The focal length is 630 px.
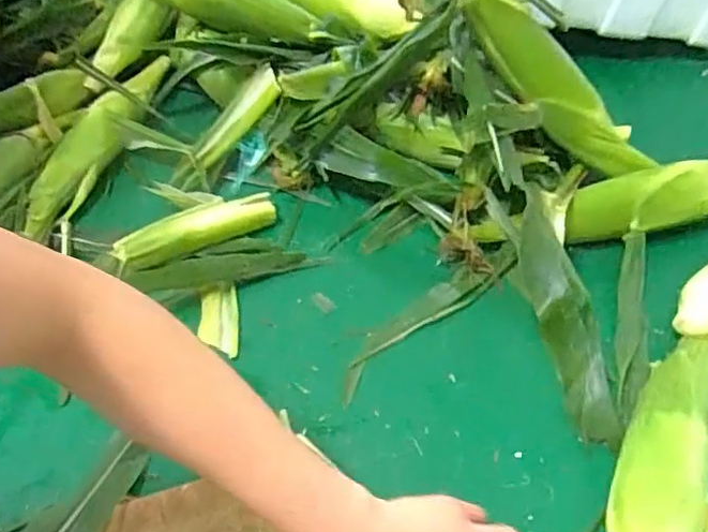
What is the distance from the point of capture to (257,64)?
739 mm

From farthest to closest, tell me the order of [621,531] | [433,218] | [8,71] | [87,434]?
1. [8,71]
2. [433,218]
3. [87,434]
4. [621,531]

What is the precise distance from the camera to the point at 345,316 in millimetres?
604

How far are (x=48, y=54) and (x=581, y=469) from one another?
2.488ft

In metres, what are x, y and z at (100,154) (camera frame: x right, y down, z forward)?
(-0.282, -0.123, 0.686)

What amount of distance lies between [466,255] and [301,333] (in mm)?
179

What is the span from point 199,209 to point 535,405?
1.224 ft

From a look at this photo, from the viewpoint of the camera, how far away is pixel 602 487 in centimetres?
50.1

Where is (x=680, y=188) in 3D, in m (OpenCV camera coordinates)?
(0.313, -0.073, 0.661)

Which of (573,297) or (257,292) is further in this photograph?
(257,292)

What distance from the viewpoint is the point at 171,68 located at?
82.2cm

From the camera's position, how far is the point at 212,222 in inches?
25.34

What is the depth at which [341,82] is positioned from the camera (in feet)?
2.37

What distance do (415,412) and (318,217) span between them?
0.813 feet

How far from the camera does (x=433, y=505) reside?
416 millimetres

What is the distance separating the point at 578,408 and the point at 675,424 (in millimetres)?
73

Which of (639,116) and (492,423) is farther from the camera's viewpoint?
(639,116)

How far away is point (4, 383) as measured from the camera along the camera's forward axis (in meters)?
0.53

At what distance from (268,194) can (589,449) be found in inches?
15.60

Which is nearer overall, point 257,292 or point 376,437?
point 376,437

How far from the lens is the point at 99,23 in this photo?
796 millimetres

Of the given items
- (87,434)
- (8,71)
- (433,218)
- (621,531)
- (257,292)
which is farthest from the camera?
(8,71)

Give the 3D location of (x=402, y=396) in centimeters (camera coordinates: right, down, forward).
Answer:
(4.1, 11.3, 55.4)
